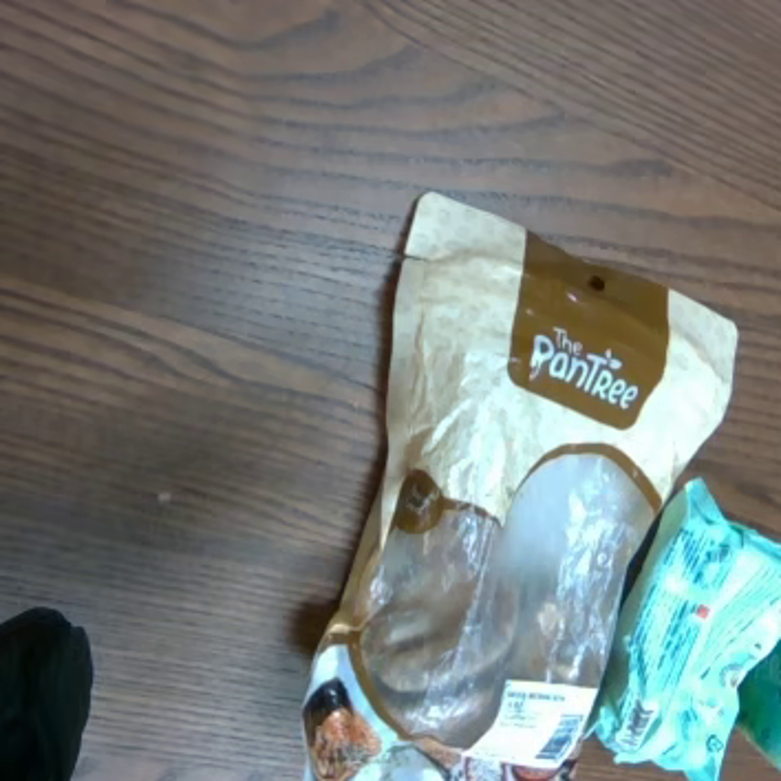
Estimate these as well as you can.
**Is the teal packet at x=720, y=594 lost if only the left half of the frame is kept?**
yes

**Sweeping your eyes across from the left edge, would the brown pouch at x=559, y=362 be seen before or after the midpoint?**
after

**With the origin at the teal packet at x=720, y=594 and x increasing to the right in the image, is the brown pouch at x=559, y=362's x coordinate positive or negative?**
negative

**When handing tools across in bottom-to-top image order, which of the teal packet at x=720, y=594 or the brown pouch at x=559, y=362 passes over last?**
the brown pouch

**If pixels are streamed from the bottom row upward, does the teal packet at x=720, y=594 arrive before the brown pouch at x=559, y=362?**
yes

